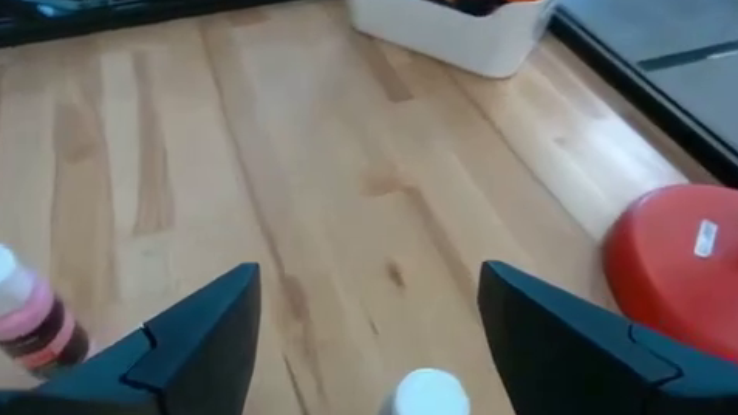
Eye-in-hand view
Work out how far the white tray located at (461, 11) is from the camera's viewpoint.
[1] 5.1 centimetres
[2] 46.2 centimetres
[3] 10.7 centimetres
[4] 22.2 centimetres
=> 2
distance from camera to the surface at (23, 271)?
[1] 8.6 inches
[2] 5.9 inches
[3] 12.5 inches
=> 1
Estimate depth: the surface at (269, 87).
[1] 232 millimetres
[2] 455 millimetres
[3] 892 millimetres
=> 2
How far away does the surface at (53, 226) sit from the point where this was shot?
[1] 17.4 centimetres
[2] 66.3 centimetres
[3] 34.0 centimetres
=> 3
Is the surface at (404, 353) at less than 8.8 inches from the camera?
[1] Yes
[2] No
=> 2
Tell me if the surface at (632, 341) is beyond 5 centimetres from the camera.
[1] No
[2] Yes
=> 2
